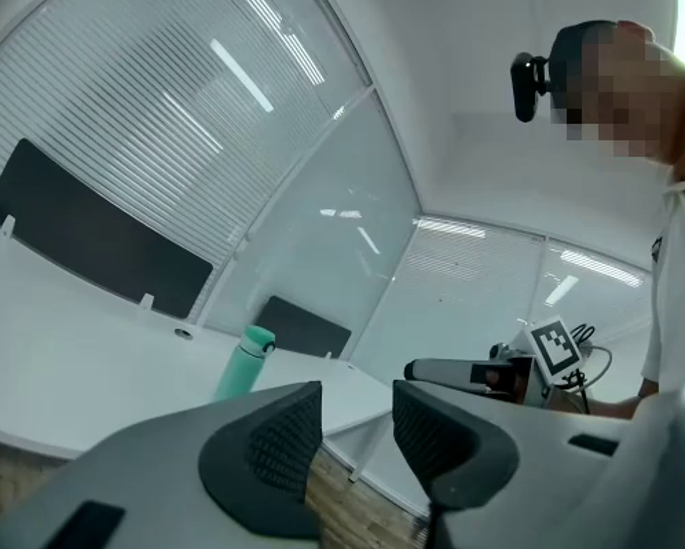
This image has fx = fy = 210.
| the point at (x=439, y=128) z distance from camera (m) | 1.81 |
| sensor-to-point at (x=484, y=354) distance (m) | 1.21 |
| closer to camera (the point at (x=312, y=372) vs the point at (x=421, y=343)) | point at (x=312, y=372) |
